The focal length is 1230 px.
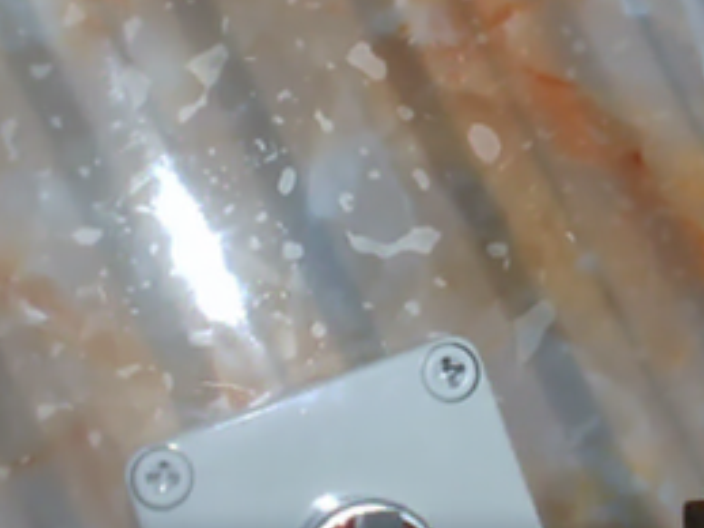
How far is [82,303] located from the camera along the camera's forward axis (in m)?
0.319

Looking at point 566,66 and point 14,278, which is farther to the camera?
point 566,66

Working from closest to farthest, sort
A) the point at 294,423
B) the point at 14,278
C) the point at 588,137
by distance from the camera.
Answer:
the point at 294,423 < the point at 14,278 < the point at 588,137

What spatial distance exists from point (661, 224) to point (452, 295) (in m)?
0.063

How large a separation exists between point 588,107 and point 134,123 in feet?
0.412

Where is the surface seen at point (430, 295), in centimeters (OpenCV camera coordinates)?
(2.1, 0.8, 33.1)

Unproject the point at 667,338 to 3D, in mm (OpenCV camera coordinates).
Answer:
(87, 20, 339)

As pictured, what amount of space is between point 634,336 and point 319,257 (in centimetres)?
8.9

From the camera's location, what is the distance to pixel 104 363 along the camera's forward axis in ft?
1.043

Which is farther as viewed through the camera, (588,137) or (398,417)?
(588,137)

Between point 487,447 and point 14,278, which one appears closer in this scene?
point 487,447

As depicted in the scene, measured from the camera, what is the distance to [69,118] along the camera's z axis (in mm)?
325

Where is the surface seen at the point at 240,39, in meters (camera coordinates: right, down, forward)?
(-0.030, -0.061, 0.333)

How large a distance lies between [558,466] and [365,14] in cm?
13.4

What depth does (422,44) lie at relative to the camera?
340mm

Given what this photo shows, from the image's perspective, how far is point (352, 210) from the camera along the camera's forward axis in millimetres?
332

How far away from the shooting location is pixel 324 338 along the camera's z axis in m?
0.326

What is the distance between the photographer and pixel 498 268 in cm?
33.5

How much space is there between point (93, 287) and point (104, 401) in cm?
3.0

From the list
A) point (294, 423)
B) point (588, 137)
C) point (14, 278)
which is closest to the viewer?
point (294, 423)

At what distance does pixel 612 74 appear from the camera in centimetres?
34.6

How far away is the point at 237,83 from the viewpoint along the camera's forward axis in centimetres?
33.2

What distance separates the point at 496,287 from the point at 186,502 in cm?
12.9
